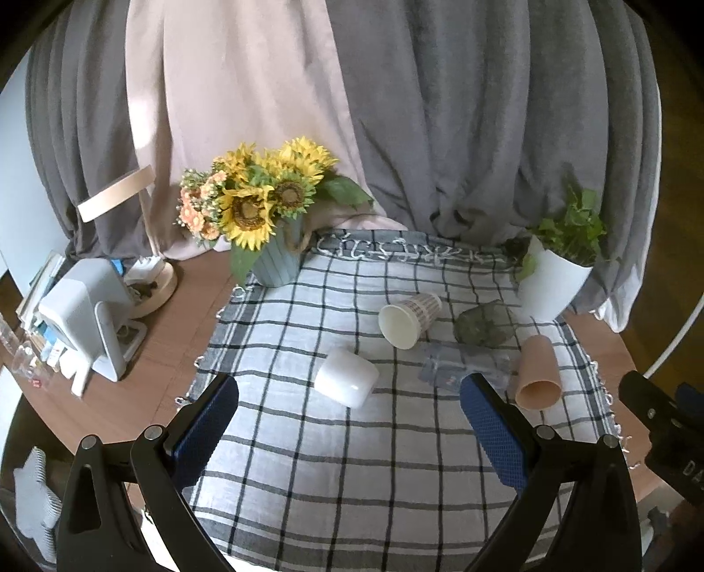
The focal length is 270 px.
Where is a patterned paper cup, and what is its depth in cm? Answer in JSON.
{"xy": [408, 320], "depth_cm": 38.0}
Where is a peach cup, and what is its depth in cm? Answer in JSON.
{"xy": [540, 373], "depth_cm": 29.5}
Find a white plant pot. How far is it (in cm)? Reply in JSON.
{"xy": [551, 281], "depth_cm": 38.6}
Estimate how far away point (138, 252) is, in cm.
62.6
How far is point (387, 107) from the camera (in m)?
0.387
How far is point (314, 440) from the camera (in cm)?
30.9
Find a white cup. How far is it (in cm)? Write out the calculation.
Location: (347, 377)
Edge pixels: (321, 364), (371, 391)
Size in the image = sqrt((371 - 321)^2 + (391 - 364)^2) = 57 px
True size ≈ 6.9 cm
Depth = focal length * true size / size in the image = 270 * 6.9 / 57 = 32.7 cm
